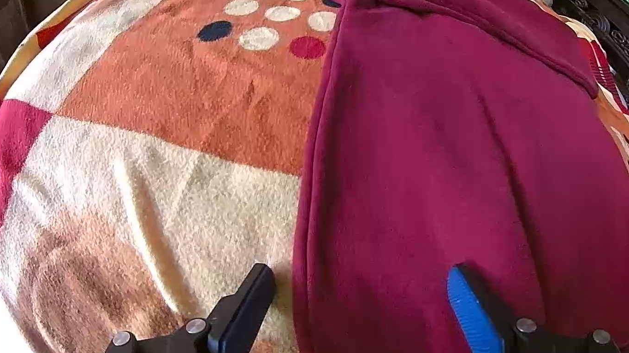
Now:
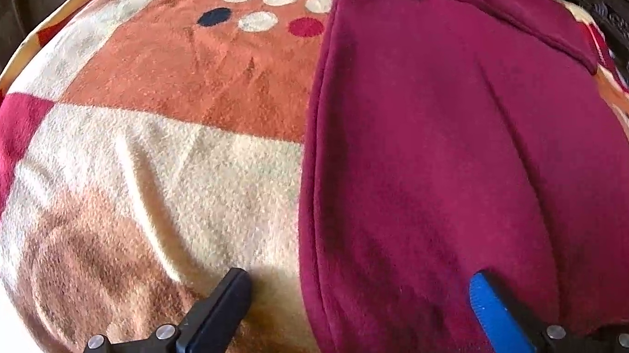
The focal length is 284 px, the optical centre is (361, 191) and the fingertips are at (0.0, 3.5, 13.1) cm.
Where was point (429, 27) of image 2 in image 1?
[431, 50]
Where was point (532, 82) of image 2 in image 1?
[530, 107]
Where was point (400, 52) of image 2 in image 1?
[401, 78]
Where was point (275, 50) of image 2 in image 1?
[275, 72]
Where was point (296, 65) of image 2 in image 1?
[296, 91]
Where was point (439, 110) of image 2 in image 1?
[436, 142]
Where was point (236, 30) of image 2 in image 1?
[237, 47]
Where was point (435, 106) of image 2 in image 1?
[433, 138]
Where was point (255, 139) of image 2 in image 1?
[254, 170]
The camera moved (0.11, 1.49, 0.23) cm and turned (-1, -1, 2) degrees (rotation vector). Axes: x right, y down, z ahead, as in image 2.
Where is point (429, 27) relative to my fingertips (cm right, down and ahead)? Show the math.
Match in image 1: (431, 50)
Lens distortion: too large to triangulate
Depth ≈ 20.7 cm
Right of the camera ≈ 5.8 cm
Down from the camera ≈ -14.0 cm
Offset = (right, down, depth) - fingertips = (5.8, -14.0, 20.7) - (0.0, 3.5, 13.1) = (5.8, -17.5, 7.6) cm
Between the fingers? no
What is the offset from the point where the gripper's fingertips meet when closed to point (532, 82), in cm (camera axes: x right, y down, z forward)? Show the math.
Match in image 1: (530, 107)
Lens distortion: too large to triangulate
Depth ≈ 20.2 cm
Right of the camera ≈ 15.1 cm
Down from the camera ≈ -9.7 cm
Offset = (right, down, depth) - fingertips = (15.1, -9.7, 20.2) - (0.0, 3.5, 13.1) = (15.1, -13.2, 7.1) cm
Between the fingers? no
